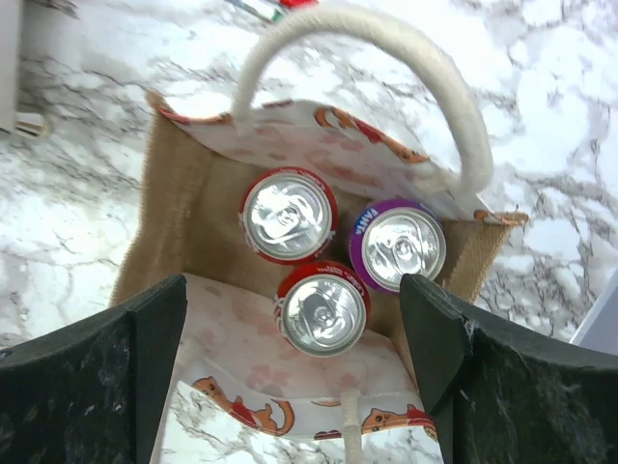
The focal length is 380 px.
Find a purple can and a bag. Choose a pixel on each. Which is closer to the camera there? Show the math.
Purple can: pixel (398, 246), depth ~ 24.3 cm
Bag: pixel (184, 193), depth ~ 28.3 cm
Comparison: 24.3 < 28.3
Closer: purple can
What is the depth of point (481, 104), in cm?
35.0
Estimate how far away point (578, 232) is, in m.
0.361
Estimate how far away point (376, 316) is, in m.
0.352
